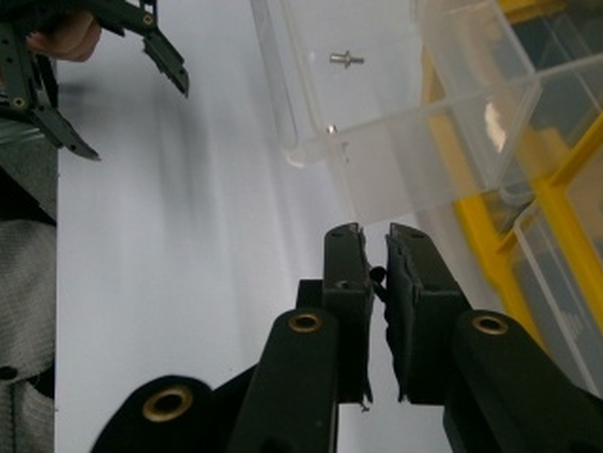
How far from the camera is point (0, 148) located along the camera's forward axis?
128.0 centimetres

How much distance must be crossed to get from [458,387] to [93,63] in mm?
489

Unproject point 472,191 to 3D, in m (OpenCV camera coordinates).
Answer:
(0.078, -0.016, 0.180)

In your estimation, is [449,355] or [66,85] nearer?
[449,355]

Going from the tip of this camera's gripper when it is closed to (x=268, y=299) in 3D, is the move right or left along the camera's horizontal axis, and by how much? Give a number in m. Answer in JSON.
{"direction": "left", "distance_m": 0.042}

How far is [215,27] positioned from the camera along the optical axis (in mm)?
437

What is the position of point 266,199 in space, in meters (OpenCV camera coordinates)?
(-0.028, -0.023, 0.347)

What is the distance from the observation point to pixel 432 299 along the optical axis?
73 millimetres

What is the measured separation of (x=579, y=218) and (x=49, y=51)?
358 millimetres

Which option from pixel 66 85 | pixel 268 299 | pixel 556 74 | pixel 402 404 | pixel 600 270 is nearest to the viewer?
pixel 556 74

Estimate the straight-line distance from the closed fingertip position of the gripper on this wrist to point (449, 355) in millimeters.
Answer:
42

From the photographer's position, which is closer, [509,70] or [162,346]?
[509,70]

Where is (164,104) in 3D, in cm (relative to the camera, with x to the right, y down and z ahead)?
(-13.1, -11.8, 40.7)

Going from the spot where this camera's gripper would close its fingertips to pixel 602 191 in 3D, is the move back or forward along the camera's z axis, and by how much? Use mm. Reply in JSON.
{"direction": "forward", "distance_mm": 41}

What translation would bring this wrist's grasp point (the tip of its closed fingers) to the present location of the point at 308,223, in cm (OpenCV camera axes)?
(-1.2, -0.9, 21.9)

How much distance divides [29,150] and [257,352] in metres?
1.266

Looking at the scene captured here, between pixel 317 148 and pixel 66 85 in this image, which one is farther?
pixel 66 85

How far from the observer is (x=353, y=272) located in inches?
3.27

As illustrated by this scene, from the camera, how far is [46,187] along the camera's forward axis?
3.922 ft

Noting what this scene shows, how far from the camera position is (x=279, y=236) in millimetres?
330

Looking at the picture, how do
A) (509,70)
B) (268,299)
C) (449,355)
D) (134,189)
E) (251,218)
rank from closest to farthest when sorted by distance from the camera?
(449,355) → (509,70) → (268,299) → (251,218) → (134,189)

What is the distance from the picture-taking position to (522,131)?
0.137m

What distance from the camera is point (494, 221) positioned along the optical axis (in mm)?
274

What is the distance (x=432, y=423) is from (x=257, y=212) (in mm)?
203

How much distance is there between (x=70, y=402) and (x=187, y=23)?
373mm

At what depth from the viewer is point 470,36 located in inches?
6.62

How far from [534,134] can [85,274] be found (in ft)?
1.112
